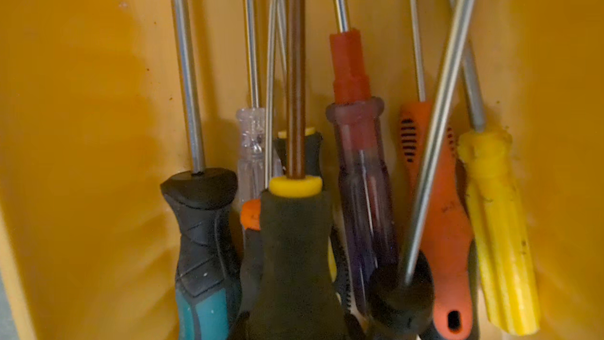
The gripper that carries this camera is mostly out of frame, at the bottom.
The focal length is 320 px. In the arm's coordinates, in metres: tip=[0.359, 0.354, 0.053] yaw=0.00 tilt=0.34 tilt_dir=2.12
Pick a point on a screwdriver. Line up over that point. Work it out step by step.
Screwdriver: pixel (201, 190)
Spot straight below the gripper: (286, 328)
Gap right in the image ≈ -0.036 m
Gap up in the image ≈ 0.032 m
Image right, in the arm's axes = (cos(yaw), sin(yaw)) = (cos(0.00), sin(0.00)) = (1.000, 0.000)
Image up, in the arm's axes = (-sin(yaw), cos(yaw)) = (0.000, 1.000)
Move = gap right · image right + gap up · image up = -0.036 · (1.000, 0.000) + 0.032 · (0.000, 1.000) = (-0.036, 0.032) m
Target = tip + move = (0.359, 0.354) + (-0.036, 0.032) = (0.323, 0.386) m
Length of the move = √((-0.036)² + 0.032²) = 0.048 m
Already lined up (within 0.02 m)? 0.048 ≥ 0.02, so no
